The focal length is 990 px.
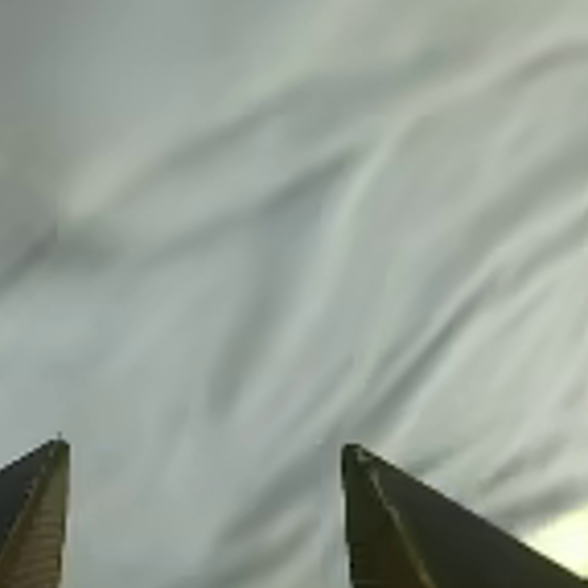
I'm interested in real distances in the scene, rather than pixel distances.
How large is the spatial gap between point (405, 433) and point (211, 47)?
17.3 cm

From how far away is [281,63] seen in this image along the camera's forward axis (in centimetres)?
24.4

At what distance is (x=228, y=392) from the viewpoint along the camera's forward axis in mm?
286

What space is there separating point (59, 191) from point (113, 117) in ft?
0.07

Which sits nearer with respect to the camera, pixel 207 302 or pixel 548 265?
pixel 207 302

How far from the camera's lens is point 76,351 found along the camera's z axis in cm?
24.5

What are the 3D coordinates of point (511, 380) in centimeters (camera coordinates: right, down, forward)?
(8.2, 3.3, 38.0)

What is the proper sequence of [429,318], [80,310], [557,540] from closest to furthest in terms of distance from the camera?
[80,310] < [429,318] < [557,540]

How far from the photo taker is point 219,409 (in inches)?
11.32

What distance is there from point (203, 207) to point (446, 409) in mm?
151

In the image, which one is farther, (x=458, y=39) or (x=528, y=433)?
(x=528, y=433)

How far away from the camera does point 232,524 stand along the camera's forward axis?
31.5 centimetres

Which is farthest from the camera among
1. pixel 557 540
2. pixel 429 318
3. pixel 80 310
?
pixel 557 540

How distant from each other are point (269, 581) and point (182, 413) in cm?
9.5

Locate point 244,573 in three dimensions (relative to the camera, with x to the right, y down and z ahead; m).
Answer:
(-0.017, 0.095, 0.331)

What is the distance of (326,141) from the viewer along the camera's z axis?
0.27 meters

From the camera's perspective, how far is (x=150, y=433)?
10.80 inches

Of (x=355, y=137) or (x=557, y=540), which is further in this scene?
(x=557, y=540)

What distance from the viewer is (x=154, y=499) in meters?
0.29

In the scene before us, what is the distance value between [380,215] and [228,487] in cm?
9.6

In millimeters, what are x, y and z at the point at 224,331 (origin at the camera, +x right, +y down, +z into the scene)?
(-19, 10, 274)

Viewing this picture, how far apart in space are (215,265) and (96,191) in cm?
4.5

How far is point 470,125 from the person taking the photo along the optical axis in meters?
0.30
